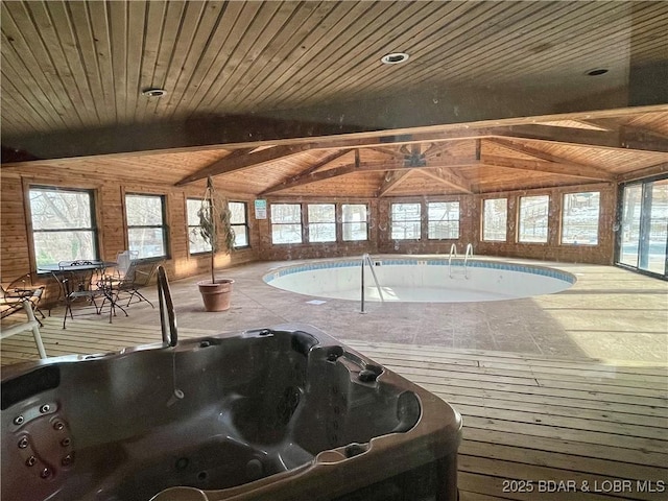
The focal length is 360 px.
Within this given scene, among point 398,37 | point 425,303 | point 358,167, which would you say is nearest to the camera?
point 398,37

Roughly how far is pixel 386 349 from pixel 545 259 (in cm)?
713

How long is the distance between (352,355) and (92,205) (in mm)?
5555

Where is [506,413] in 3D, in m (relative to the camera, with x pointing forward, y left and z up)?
(2.15, -1.02, -0.97)

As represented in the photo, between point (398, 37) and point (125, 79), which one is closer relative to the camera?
point (398, 37)

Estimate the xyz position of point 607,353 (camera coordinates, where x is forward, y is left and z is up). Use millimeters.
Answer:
(3006, -2269, -852)

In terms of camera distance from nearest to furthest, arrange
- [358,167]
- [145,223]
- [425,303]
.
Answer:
[425,303]
[145,223]
[358,167]

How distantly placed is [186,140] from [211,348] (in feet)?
6.99

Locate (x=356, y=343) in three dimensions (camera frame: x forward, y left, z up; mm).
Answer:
(3361, -208, -865)

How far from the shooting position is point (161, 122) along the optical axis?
11.6 feet

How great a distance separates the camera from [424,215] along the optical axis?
10602 millimetres

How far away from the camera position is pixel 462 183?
9625 mm

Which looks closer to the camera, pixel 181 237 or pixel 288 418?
pixel 288 418

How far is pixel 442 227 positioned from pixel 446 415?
9551 mm

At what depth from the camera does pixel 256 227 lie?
987 cm

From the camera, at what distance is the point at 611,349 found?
122 inches

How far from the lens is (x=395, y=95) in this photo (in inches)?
115

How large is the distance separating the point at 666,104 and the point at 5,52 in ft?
13.4

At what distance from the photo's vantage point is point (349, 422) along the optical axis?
1.87 meters

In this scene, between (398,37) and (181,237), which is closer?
(398,37)

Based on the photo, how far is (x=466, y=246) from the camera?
1022 cm

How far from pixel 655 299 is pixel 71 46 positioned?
6.52 metres

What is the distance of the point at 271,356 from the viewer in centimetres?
254
